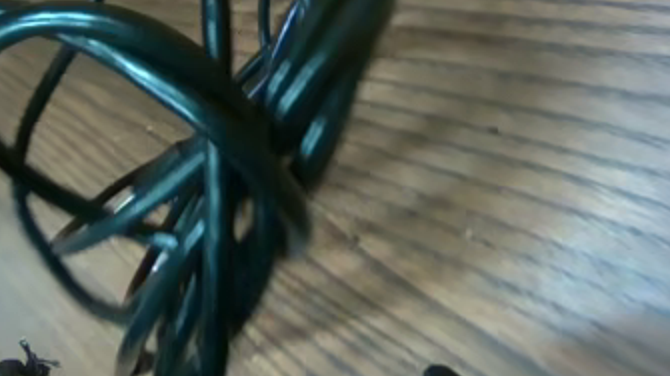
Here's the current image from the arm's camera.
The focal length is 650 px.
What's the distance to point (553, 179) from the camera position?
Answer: 17.3 cm
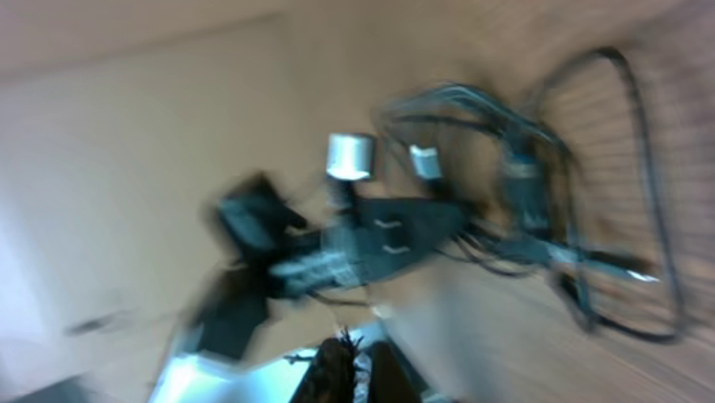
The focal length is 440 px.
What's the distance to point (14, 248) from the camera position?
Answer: 91.7 cm
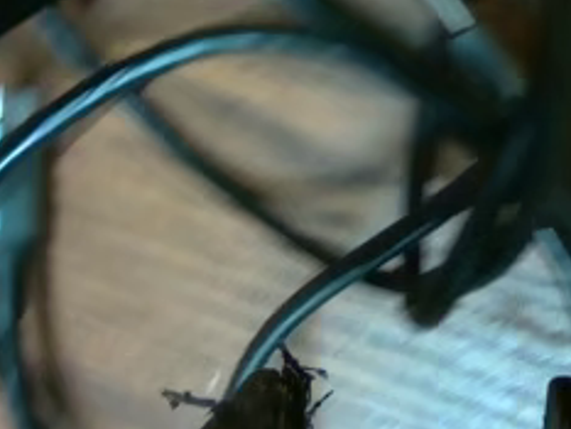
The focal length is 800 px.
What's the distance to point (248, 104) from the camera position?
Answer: 13.8 cm
